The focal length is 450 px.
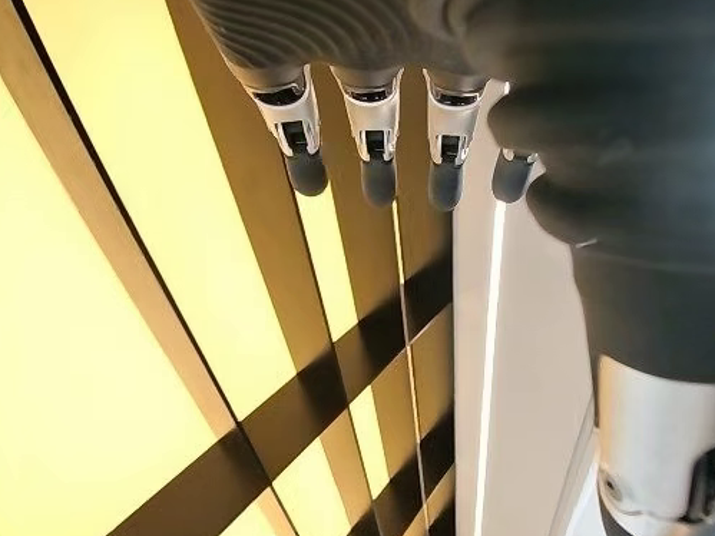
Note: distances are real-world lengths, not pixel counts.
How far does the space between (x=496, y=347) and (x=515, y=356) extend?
5.8 cm

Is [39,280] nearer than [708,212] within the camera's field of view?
No

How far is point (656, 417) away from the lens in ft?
0.253

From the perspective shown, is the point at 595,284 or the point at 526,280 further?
the point at 526,280

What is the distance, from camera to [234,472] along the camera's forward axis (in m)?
0.901

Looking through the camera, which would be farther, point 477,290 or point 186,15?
point 477,290

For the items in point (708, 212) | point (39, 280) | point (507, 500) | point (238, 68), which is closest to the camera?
point (708, 212)

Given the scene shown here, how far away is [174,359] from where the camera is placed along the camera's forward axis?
2.708 feet

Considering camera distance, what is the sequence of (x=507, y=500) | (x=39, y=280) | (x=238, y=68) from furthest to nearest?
(x=507, y=500) > (x=39, y=280) > (x=238, y=68)

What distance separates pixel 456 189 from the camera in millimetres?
184

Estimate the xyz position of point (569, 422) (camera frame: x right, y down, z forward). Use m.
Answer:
(0.574, 0.417, 1.139)

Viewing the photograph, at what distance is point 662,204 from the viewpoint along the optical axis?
0.197 ft

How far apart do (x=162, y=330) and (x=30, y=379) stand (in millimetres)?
183

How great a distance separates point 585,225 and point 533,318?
1.111 meters

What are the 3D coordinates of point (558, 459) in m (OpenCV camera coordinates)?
(0.583, 0.557, 1.220)

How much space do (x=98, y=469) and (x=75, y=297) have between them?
30.8 cm

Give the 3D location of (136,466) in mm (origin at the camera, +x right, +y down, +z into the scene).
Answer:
(-392, 357, 821)

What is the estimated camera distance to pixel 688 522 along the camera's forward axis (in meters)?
0.085

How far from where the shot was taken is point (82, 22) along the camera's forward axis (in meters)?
0.615

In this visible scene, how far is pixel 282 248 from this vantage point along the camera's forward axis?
0.869m

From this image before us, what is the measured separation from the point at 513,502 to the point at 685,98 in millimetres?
1698

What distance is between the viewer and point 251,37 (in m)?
0.095
